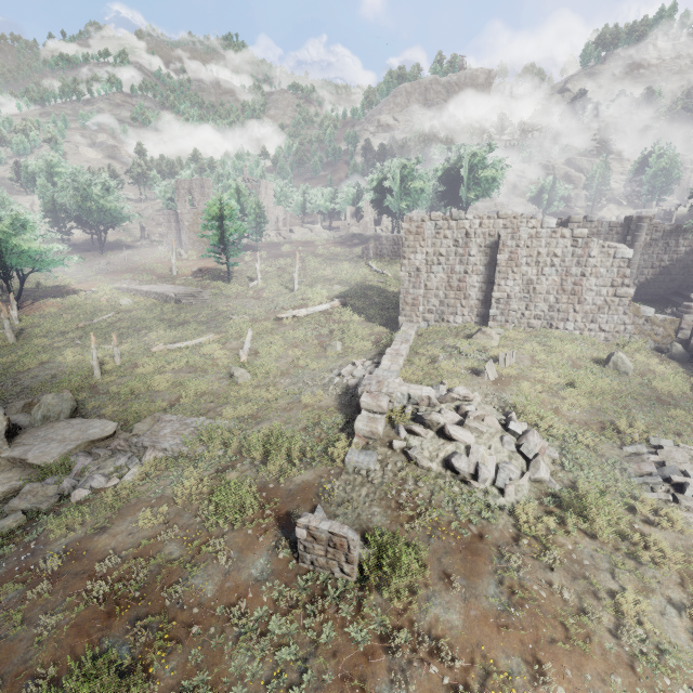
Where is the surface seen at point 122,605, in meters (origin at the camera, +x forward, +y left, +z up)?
(6.89, 4.45, -5.16)

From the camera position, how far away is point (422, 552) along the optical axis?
7430 millimetres

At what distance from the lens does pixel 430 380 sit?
1342 cm

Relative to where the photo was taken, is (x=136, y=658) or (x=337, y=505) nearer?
(x=136, y=658)

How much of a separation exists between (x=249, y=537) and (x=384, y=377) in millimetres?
6833

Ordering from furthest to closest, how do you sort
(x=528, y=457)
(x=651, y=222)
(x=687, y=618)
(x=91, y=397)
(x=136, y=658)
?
1. (x=651, y=222)
2. (x=91, y=397)
3. (x=528, y=457)
4. (x=687, y=618)
5. (x=136, y=658)

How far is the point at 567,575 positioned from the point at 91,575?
10.2 m

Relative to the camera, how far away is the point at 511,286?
1850 centimetres

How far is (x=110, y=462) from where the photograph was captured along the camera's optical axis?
1116 centimetres

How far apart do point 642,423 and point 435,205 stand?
72534 millimetres

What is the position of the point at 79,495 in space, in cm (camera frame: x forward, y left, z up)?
(990, 762, -425)

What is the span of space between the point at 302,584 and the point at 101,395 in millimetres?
13888

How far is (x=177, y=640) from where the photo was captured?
6.42 m

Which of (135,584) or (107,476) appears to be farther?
(107,476)

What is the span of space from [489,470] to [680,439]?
7.32 metres

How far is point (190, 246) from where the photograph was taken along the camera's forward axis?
59.3 meters

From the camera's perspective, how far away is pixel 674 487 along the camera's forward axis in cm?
958

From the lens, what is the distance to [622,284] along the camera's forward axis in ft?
57.2

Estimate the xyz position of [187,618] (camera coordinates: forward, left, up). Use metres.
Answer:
(6.74, 3.09, -5.30)

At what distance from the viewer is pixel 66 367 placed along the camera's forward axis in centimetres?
1973

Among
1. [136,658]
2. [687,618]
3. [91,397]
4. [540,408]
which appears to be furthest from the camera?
[91,397]

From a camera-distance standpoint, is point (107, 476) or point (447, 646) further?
point (107, 476)

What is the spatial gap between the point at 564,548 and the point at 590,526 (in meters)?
1.11
